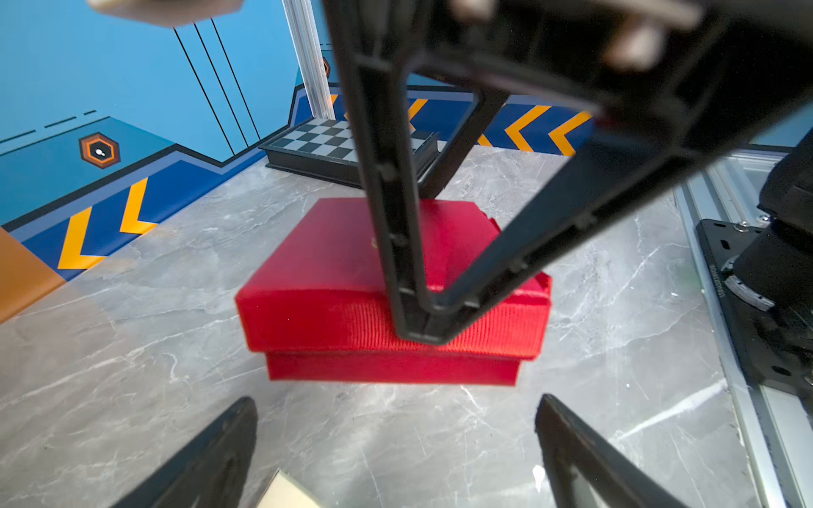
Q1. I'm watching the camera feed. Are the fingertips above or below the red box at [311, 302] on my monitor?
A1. below

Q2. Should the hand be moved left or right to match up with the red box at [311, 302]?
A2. left

